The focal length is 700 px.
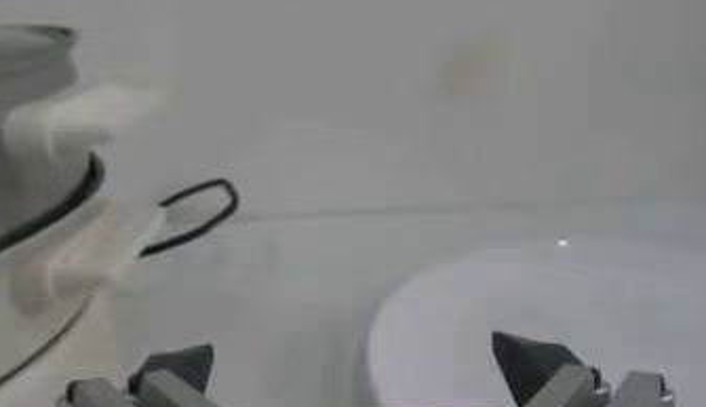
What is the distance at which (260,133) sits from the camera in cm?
66.8

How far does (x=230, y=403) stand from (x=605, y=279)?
11.40 inches

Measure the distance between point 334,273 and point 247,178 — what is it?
6.20 inches

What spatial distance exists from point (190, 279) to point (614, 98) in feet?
1.426

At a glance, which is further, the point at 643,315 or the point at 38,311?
the point at 643,315

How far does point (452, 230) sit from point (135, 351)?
0.309 meters

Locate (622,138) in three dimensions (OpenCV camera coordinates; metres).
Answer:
(0.265, -0.065, 0.695)

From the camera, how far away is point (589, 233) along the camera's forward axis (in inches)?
25.33

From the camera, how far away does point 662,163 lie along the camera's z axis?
2.325 feet

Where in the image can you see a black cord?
[232, 201]

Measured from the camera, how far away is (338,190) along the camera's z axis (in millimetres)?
693

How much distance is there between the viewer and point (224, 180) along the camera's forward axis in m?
0.680

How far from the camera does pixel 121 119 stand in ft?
0.956

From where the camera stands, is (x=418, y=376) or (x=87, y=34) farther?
(x=87, y=34)

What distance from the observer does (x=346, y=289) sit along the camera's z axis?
55.4 cm

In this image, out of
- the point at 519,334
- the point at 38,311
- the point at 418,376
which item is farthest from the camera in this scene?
the point at 519,334

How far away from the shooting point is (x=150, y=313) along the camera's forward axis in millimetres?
528

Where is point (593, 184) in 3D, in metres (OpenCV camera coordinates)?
(0.241, -0.019, 0.710)
